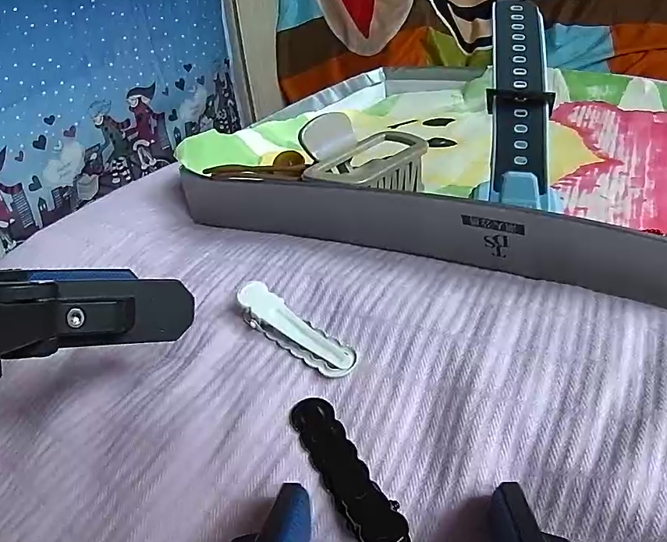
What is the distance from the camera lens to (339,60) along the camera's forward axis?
127.6 cm

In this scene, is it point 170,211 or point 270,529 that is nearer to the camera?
point 270,529

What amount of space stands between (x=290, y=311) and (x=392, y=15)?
4.118ft

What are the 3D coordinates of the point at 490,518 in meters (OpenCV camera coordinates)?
(0.036, 0.057, 0.096)

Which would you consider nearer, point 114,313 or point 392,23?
point 114,313

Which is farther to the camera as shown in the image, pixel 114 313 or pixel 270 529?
pixel 114 313

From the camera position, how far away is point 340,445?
0.12m

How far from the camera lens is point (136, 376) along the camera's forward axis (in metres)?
0.16

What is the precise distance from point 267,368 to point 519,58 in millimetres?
143

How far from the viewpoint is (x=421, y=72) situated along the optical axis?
39.7 cm

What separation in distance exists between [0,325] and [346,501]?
0.10 metres

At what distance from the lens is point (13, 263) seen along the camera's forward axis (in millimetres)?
239

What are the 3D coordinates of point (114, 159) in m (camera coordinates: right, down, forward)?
(-0.448, -0.245, 0.897)

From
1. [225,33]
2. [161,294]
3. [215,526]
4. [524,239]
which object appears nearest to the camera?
[215,526]

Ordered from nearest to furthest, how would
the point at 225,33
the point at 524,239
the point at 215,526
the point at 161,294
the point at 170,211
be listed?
the point at 215,526
the point at 161,294
the point at 524,239
the point at 170,211
the point at 225,33

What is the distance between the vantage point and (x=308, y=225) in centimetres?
21.8

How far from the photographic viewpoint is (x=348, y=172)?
0.21 meters

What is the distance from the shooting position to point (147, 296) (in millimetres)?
134

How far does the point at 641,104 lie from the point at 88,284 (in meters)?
0.36

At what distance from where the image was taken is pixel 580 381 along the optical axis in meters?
0.12

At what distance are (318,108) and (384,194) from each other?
0.21 metres

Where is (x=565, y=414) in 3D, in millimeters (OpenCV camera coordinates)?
(62, 36, 112)

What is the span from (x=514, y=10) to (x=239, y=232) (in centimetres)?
16.7
